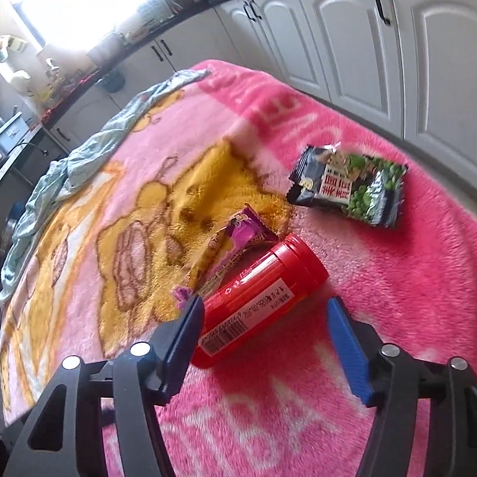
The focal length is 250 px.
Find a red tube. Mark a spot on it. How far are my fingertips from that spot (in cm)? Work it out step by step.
Where the fingertips would meet: at (267, 307), depth ≈ 12.9 cm
Red tube: at (289, 273), depth ≈ 12.6 cm
Forward = object depth - fingertip depth = 12.6 - 12.9 = -0.3 cm
Right of the fingertips ≈ 1.1 cm
Down from the fingertips ≈ -1.9 cm
Total distance = sqrt(forward^2 + right^2 + down^2) = sqrt((-0.3)^2 + 1.1^2 + (-1.9)^2) = 2.2 cm
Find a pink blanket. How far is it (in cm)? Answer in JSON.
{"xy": [273, 418], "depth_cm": 11.1}
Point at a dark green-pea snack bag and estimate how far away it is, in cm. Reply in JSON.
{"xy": [361, 186], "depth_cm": 15.2}
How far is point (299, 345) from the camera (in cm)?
12.9
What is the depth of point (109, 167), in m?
0.360
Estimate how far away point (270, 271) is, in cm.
12.9
